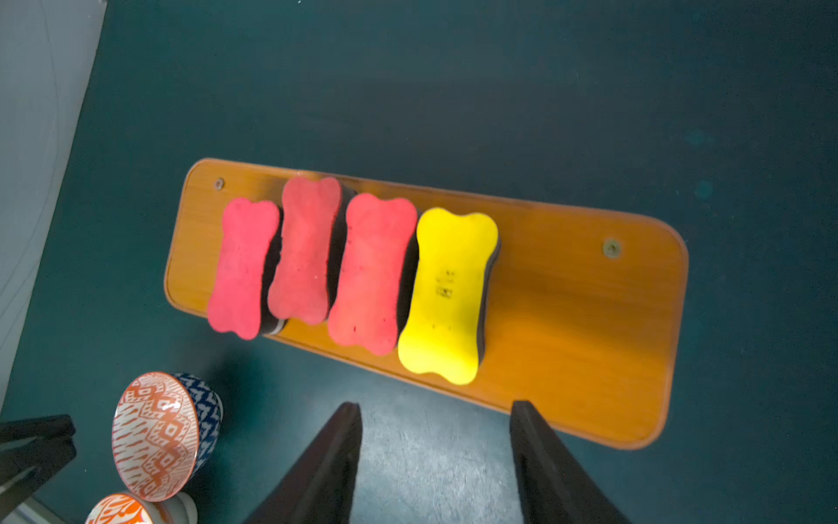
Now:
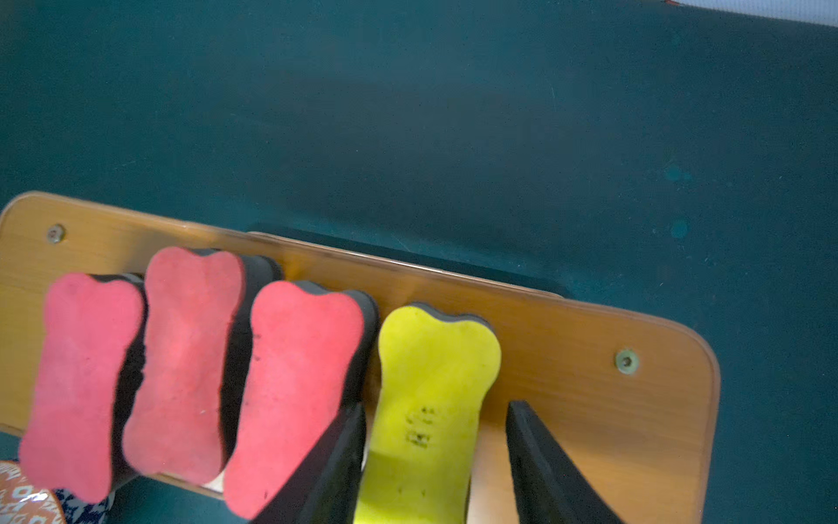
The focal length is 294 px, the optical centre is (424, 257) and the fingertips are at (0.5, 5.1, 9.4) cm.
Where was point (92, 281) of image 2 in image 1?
[249, 202]
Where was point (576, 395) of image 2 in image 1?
[572, 275]
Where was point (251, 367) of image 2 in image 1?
[346, 248]
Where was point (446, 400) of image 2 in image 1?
[461, 265]
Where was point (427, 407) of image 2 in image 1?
[449, 270]
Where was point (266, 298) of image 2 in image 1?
[355, 203]
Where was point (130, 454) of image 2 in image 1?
[272, 306]
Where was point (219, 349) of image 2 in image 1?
[326, 237]
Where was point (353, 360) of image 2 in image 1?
[410, 240]
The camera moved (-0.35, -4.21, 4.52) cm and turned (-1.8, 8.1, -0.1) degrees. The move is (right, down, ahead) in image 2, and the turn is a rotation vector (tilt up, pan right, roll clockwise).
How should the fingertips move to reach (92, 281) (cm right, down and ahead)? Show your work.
Same point in image 1: (249, 202)
Lens distortion: small
Without the rotation = (249, 202) rotated by (1.8, -8.1, 0.1) degrees = (186, 186)
Shift in y = 186 − 281 = -95 px
Pixels from centre = 186 − 257 = -71 px
Depth = (focal length × move down − pixels from centre × move ahead) / shift = (294 × (-4.21) − (-71) × 4.52) / (-95) = (-1237.74 − (-320.92)) / (-95) = -916.82 / (-95) = 9.7 cm
Right of the camera = (x − centre x) × depth / focal length = (92 − 424) × 9.7 / 294 = -11.0 cm
Down from the camera = (y − centre y) × depth / focal length = (281 − 257) × 9.7 / 294 = 0.8 cm
From the fingertips = (right, down, depth) − fingertips = (-11.0, 0.8, 9.7) − (0.5, 5.1, 9.4) = (-11.5, -4.3, 0.3) cm
Would the fingertips close on that exact spot? no
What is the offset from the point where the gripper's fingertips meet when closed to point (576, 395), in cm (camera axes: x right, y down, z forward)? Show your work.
Same point in image 1: (572, 275)
Lens distortion: small
Without the rotation = (572, 275) rotated by (1.8, -8.1, 0.1) degrees = (523, 265)
Shift in y = 265 − 395 = -130 px
Pixels from centre = 265 − 257 = 8 px
Depth = (focal length × move down − pixels from centre × move ahead) / shift = (294 × (-4.21) − 8 × 4.52) / (-130) = (-1237.74 − 36.16) / (-130) = -1273.9 / (-130) = 9.8 cm
Right of the camera ≈ 5.1 cm
Down from the camera ≈ 4.3 cm
From the fingertips = (right, down, depth) − fingertips = (5.1, 4.3, 9.8) − (0.5, 5.1, 9.4) = (4.6, -0.8, 0.4) cm
Would the fingertips close on that exact spot? maybe
